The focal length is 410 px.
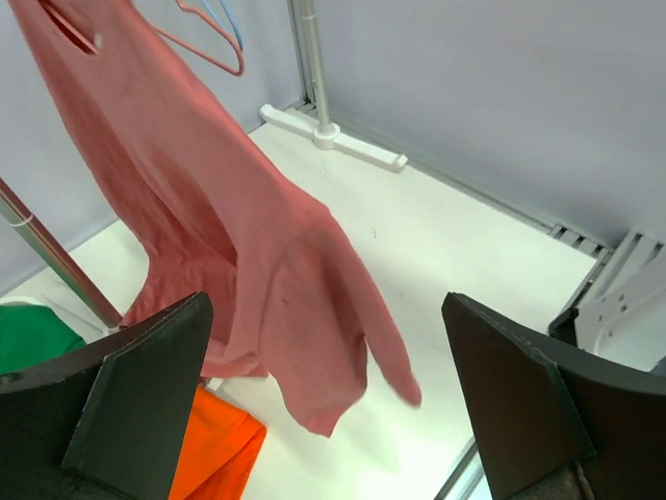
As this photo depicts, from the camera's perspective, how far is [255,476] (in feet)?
1.565

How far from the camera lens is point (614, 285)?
57.7cm

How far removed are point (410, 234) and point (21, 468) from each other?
645 mm

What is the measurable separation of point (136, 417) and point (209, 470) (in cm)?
42.7

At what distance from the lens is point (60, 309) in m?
0.646

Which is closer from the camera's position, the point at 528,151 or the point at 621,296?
the point at 621,296

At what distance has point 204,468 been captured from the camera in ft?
1.483

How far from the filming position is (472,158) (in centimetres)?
75.9

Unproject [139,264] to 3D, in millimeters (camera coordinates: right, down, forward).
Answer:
(-336, 18, 697)

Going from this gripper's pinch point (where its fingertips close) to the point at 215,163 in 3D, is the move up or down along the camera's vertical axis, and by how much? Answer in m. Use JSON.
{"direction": "up", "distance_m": 0.064}

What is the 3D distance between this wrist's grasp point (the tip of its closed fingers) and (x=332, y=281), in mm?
66

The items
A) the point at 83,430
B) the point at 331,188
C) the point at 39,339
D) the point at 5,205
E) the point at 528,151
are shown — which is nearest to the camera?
the point at 83,430

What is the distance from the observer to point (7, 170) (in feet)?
2.040

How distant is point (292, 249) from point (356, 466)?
1.232 feet

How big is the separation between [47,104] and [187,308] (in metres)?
0.676

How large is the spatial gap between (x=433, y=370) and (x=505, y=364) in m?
0.461

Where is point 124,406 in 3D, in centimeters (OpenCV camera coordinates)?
(-4.6, 3.4, 8.8)

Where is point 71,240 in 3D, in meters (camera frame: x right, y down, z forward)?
(-0.492, -0.026, 0.750)

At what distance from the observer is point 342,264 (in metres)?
0.201

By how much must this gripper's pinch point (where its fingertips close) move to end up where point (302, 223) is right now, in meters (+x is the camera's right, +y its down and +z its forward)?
(-0.013, -0.033, 0.036)

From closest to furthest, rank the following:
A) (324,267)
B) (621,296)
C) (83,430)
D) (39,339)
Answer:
(83,430), (324,267), (621,296), (39,339)

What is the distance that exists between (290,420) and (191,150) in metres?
0.401

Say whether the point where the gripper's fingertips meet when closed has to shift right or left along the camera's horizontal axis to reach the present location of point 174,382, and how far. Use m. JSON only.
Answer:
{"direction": "left", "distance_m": 0.044}

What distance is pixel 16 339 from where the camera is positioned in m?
0.485

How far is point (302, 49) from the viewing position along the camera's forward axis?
35.26 inches

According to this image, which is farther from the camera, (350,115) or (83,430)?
(350,115)
